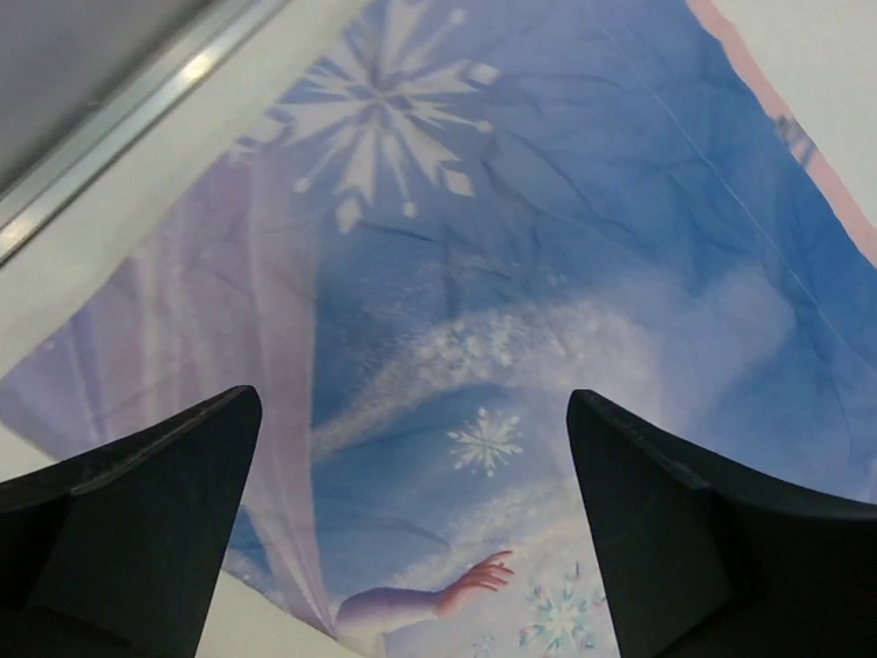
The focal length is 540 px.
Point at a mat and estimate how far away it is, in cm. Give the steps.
Pixel: (548, 274)
Edges: (278, 603), (776, 95)
Apparent span = √((776 - 278)² + (603 - 95)²) = 711 px
Actual span ≈ 41.2 cm
Depth = focal length · actual span / apparent span = 540 · 41.2 / 711 = 31.3 cm
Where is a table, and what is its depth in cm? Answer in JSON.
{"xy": [139, 192], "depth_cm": 24.7}
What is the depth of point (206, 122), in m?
0.249
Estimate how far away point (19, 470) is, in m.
0.252
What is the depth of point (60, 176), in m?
0.241
